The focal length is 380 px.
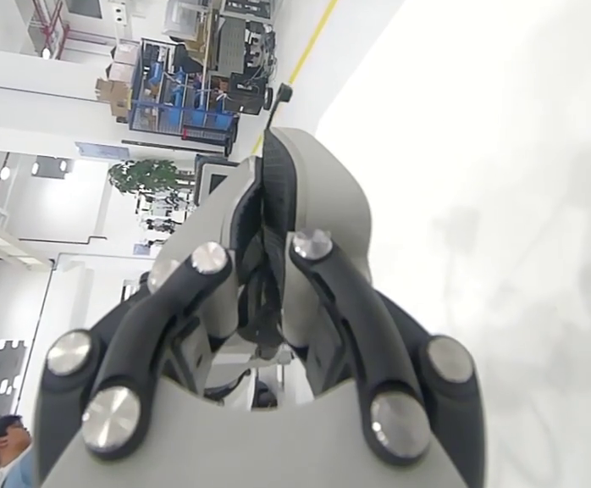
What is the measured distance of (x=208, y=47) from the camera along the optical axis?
3.533m

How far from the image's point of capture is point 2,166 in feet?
20.360

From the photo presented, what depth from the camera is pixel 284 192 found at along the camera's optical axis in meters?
0.107

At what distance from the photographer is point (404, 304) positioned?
42.7cm

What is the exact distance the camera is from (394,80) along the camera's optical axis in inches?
17.83

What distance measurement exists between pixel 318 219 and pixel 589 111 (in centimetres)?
24.4

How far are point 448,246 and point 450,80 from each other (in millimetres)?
161

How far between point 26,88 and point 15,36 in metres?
2.201

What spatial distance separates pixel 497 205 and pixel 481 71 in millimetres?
121

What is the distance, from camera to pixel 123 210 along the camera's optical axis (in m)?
6.899

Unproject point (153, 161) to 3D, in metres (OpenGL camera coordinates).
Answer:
(-2.123, 1.245, -5.344)

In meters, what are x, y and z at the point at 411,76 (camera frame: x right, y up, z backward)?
(0.136, 0.196, -0.418)

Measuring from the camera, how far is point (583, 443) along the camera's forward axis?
26.5 cm

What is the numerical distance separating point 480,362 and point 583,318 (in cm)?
9.3

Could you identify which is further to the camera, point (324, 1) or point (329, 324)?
point (324, 1)

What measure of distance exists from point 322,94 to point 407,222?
229.7 centimetres

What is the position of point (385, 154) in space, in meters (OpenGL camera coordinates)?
(0.111, 0.115, -0.469)

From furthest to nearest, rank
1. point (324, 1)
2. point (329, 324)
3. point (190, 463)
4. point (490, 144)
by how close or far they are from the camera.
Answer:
point (324, 1)
point (490, 144)
point (329, 324)
point (190, 463)

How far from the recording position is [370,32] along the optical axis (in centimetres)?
186.1

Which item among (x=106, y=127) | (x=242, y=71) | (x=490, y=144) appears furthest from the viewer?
(x=106, y=127)

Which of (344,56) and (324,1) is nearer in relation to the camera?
(344,56)

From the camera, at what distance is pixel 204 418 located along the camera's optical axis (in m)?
0.068

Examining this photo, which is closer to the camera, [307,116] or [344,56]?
[344,56]
